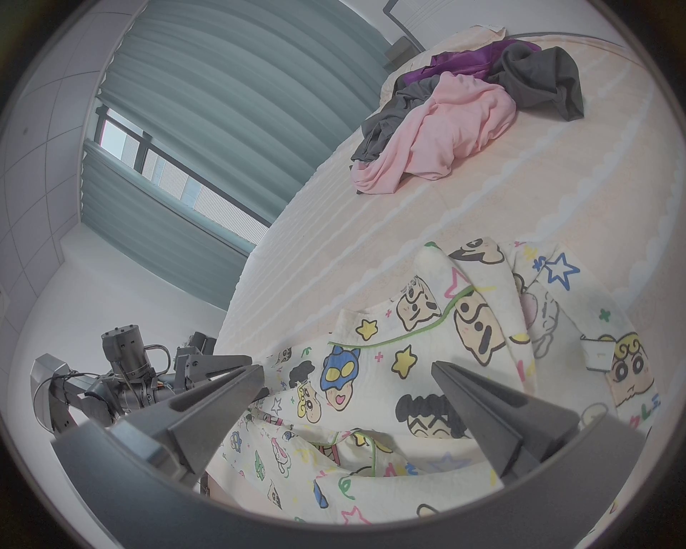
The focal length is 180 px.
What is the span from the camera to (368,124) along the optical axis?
1.051 ft

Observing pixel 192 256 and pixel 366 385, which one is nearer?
pixel 366 385

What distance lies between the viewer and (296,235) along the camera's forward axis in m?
0.583

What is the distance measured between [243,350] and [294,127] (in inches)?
56.83

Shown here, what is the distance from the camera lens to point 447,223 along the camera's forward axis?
0.556 ft

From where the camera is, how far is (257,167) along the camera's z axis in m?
1.279

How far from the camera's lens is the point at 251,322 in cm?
51.3

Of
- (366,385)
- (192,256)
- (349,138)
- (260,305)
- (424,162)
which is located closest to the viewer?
(366,385)

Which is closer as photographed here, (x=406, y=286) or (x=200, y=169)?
(x=406, y=286)

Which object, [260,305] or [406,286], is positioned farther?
[260,305]

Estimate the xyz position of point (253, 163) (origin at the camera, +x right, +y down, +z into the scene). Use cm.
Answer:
(-70.8, -88.7, 125.2)

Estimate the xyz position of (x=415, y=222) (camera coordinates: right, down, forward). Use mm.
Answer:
(87, -62, 206)

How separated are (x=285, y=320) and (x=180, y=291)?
8.645 feet

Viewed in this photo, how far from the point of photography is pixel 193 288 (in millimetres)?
2045

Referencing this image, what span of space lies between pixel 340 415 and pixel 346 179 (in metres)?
0.537

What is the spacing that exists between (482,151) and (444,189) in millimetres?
76

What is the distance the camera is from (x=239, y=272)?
76.73 inches

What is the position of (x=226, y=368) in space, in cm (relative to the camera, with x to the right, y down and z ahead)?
(-13.1, 10.5, 17.5)

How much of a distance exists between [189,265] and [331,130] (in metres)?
2.089

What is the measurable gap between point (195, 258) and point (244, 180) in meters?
1.124

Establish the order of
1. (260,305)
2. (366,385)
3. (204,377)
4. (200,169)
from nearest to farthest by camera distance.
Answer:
(366,385) < (204,377) < (260,305) < (200,169)

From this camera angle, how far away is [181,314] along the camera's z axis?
6.097 feet

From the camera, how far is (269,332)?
37.3 centimetres
